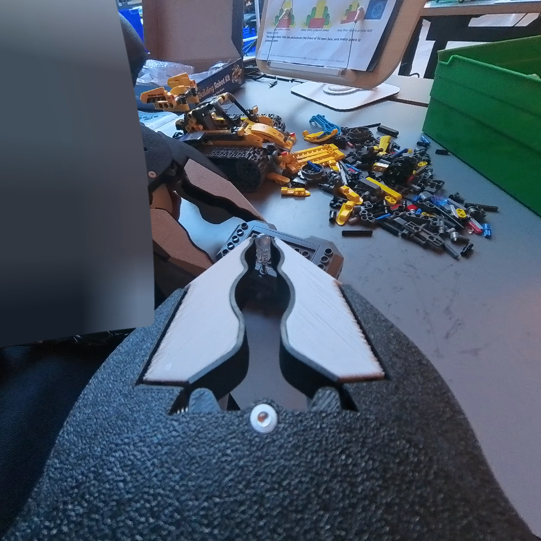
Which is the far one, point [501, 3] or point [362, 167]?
The farther one is point [501, 3].

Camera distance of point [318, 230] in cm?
I'd say 27.1 cm.

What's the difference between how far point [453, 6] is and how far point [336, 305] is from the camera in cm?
Roughly 108.0 cm farther from the camera.

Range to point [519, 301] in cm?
Close to 19.7 cm.

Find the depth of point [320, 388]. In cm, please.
6.9 cm or so.

